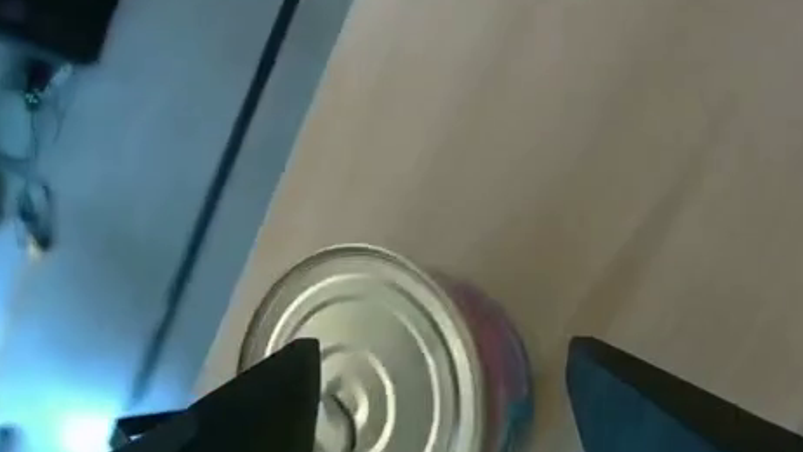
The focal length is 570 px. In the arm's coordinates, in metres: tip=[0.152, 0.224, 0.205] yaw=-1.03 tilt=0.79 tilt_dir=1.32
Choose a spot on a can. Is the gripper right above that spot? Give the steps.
Can: pixel (424, 358)
Going straight down, the gripper lands at: (574, 367)
Gap right in the picture ≈ -0.022 m
Gap up in the picture ≈ 0.002 m
Picture right, in the arm's axes = (cos(yaw), sin(yaw)) = (cos(-1.03), sin(-1.03)) = (0.515, -0.857)
Picture up, in the arm's axes = (-sin(yaw), cos(yaw)) = (0.857, 0.515)
Move = gap right * picture right + gap up * picture up = -0.022 * (0.515, -0.857) + 0.002 * (0.857, 0.515) = (-0.010, 0.020) m
Target = tip + move = (0.152, 0.224) + (-0.010, 0.020) = (0.142, 0.244) m
Length of the move = sqrt((-0.010)^2 + 0.020^2) = 0.022 m
Lined up (within 0.02 m)? 0.022 >= 0.02, so no
